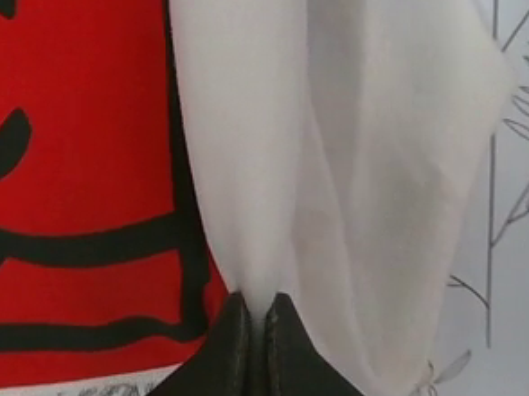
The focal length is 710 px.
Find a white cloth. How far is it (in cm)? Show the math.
Pixel: (344, 76)
Edges: (182, 96), (502, 61)
Size in the image = √((502 - 182)² + (96 - 61)²) = 322 px
Actual size ≈ 7.1 cm
Depth = focal length · actual size / size in the image = 710 · 7.1 / 322 = 15.7 cm
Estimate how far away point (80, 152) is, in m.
0.154
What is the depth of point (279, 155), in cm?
14.1
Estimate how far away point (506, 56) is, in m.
0.157
